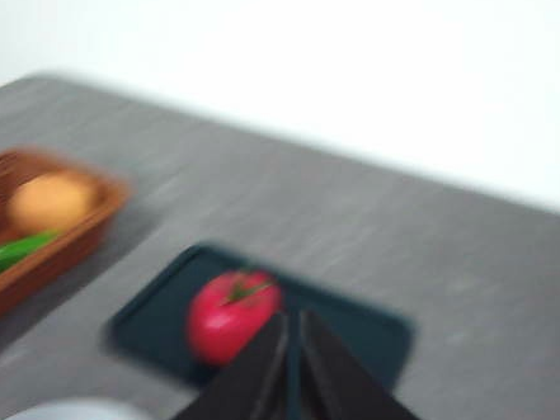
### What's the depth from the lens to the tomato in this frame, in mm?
Approximately 487mm.

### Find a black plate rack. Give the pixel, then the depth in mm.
Not in the image.

